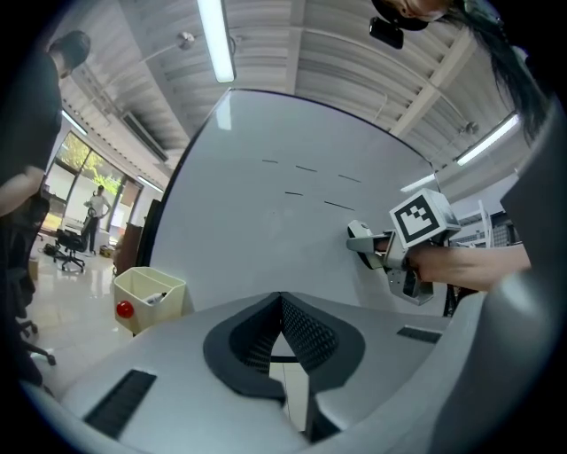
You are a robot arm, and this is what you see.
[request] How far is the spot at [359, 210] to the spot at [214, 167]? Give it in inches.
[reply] Roughly 16 inches
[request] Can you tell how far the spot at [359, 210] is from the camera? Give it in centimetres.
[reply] Roughly 35 centimetres
